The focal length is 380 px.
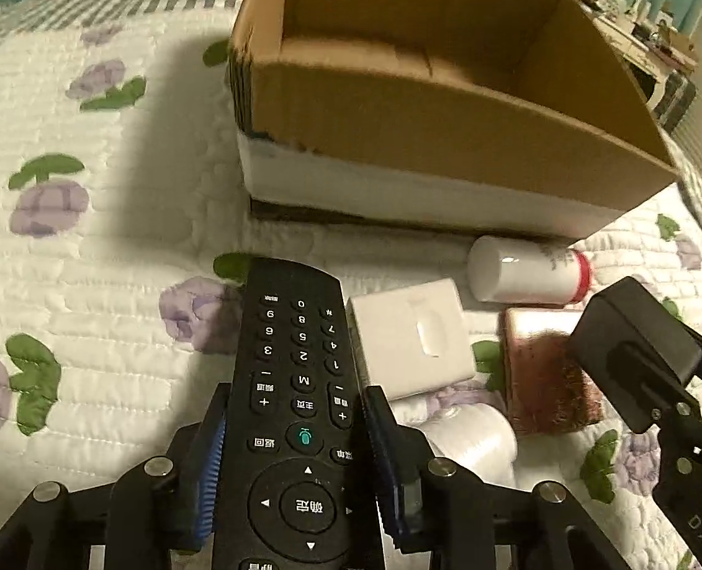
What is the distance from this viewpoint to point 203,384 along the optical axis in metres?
0.145

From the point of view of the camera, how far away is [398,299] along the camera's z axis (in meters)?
0.170

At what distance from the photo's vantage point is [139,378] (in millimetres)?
137

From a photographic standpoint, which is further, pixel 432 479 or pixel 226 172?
pixel 226 172

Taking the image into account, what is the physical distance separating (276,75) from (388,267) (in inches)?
4.62

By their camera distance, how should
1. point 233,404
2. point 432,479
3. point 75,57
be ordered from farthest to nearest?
point 75,57
point 233,404
point 432,479

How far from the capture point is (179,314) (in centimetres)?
15.6

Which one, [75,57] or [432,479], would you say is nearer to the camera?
[432,479]

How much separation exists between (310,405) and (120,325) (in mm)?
99

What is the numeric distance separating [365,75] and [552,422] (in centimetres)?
18.7

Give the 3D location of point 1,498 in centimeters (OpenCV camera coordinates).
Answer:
(-13.9, 8.9, 8.7)

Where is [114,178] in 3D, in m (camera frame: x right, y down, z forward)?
(-0.128, -0.061, 0.175)

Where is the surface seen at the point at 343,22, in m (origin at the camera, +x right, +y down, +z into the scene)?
(0.002, -0.203, 0.245)

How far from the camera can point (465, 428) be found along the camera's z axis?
136 millimetres

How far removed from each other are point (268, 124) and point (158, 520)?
121 millimetres

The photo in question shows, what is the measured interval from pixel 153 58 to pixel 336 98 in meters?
0.206

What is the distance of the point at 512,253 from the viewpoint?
188 mm

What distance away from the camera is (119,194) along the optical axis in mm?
172

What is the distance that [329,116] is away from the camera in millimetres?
119

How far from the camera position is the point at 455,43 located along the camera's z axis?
0.264 meters

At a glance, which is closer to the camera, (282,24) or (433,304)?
(433,304)

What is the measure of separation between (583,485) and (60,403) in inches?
10.40

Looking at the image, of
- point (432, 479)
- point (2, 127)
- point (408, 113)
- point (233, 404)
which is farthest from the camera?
point (2, 127)
